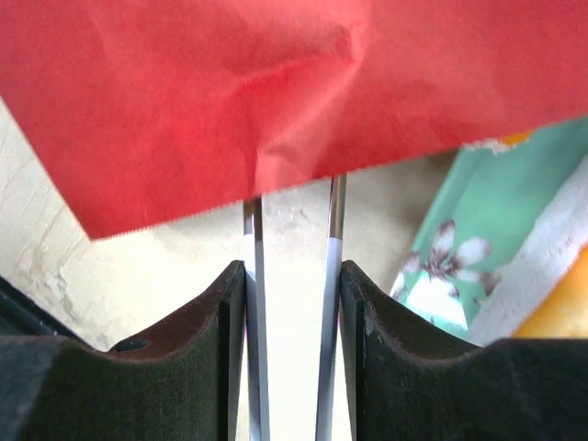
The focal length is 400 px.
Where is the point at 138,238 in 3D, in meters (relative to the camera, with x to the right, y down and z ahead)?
(-0.102, 0.012, 0.260)

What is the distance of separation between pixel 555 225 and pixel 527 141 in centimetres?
4.2

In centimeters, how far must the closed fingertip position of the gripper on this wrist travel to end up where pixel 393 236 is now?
7.3

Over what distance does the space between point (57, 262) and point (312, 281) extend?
0.198 m

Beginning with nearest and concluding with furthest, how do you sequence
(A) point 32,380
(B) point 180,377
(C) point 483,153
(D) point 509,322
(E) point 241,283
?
(A) point 32,380 → (B) point 180,377 → (E) point 241,283 → (D) point 509,322 → (C) point 483,153

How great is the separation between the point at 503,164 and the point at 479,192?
1.5cm

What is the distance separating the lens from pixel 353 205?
0.204 m

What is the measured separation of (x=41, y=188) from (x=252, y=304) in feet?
0.742

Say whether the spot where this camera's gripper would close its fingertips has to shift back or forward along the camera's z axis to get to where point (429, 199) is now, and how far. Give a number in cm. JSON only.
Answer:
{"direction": "forward", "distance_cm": 4.1}

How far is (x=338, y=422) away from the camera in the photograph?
24.2cm

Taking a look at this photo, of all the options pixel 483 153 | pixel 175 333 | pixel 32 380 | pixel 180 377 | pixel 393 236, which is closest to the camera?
pixel 32 380

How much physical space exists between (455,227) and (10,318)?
33.7 centimetres

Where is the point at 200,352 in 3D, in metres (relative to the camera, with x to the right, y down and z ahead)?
(-0.017, 0.024, 0.073)

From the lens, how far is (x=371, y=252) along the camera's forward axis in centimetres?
20.7

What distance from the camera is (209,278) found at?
0.248 meters

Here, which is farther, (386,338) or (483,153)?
(483,153)

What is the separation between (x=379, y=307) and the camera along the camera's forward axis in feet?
0.315

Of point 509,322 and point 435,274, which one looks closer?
point 509,322

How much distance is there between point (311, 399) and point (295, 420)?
2.2cm

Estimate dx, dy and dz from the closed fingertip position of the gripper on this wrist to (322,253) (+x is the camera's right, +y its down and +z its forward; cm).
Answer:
(1.5, 0.0, 6.8)

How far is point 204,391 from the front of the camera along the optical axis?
0.241 ft

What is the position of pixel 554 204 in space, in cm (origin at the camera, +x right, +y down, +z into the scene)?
(10.4, -0.6, 15.6)

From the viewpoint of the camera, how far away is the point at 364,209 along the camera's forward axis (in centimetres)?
20.3

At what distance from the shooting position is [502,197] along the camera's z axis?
177 mm

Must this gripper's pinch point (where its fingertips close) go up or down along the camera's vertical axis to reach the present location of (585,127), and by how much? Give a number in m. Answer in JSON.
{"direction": "up", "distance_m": 0.056}

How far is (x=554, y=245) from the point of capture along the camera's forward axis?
0.143 metres
